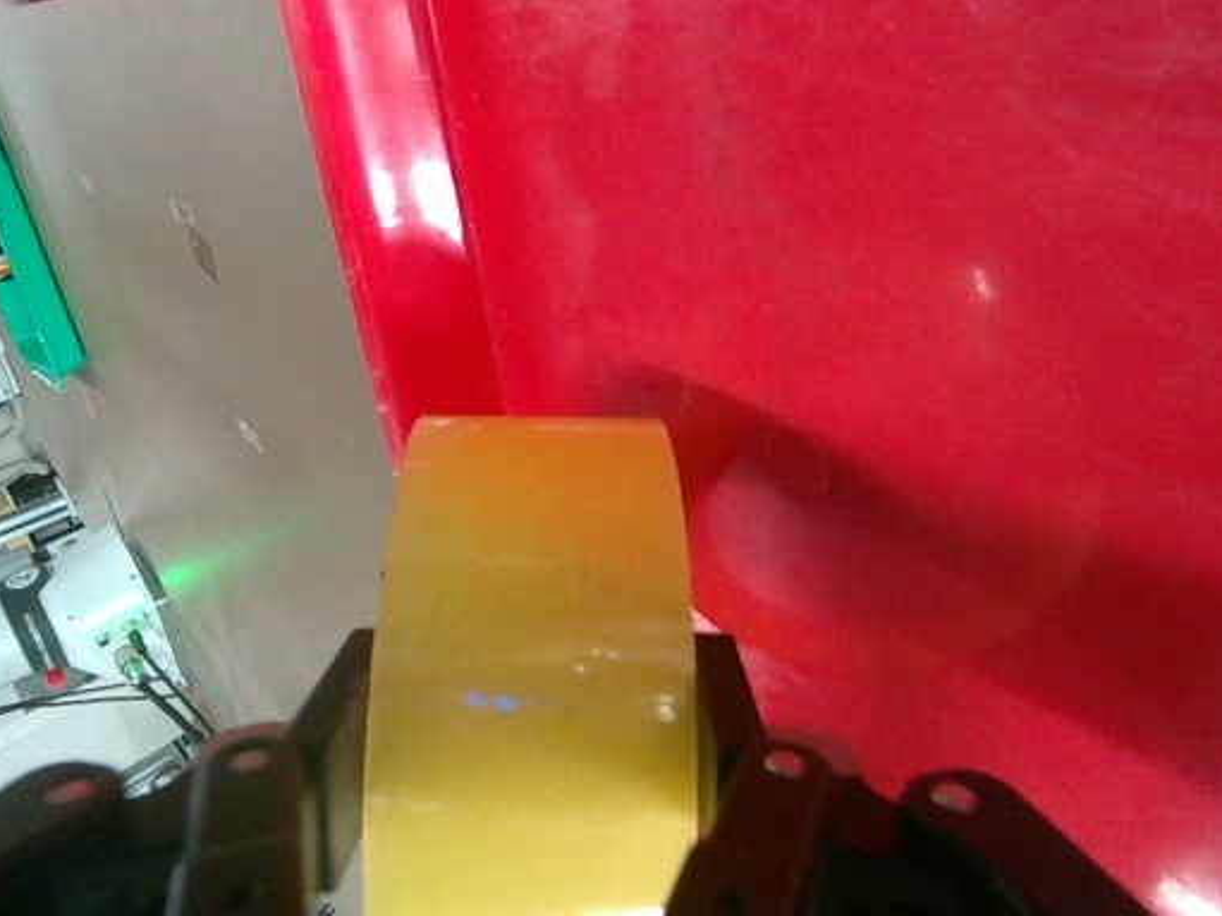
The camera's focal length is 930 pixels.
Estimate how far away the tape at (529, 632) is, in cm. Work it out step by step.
Actual size ~ 4.9 cm
Edge pixels: (371, 667), (694, 667)
Apparent size = 694 - 371 = 323 px
Distance from the camera = focal length * actual size / apparent size = 930 * 4.9 / 323 = 14.1 cm
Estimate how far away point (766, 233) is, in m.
0.172
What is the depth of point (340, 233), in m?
0.247
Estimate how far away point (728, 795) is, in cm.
11.0
